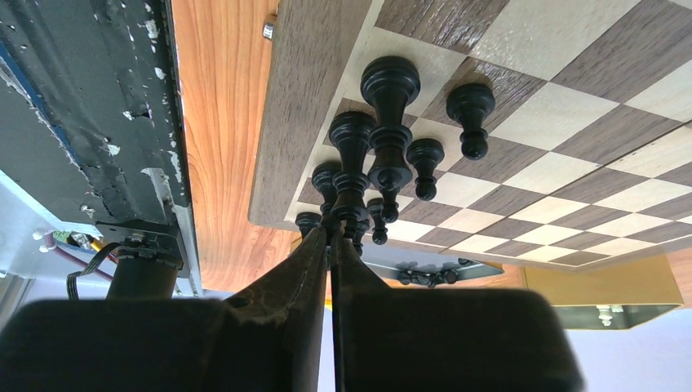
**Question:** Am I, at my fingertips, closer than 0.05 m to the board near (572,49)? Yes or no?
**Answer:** No.

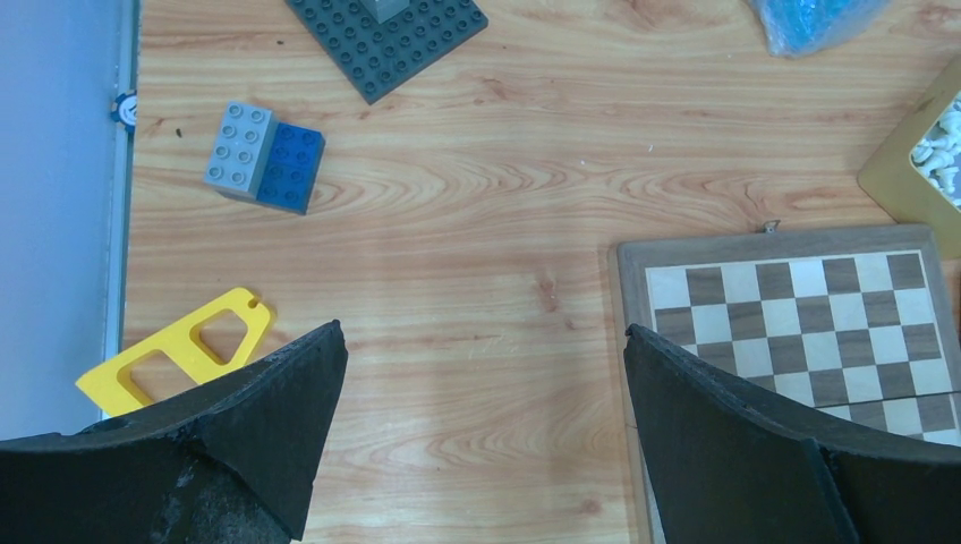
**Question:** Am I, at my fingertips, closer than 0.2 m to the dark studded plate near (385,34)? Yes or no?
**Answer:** No.

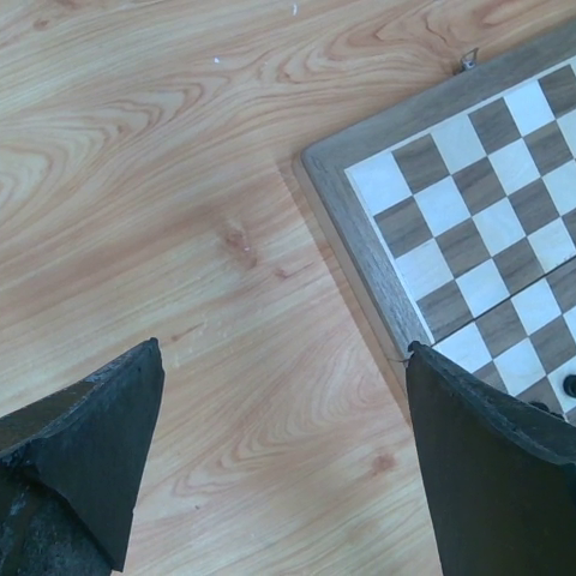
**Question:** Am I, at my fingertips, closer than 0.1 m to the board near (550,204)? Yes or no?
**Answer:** No.

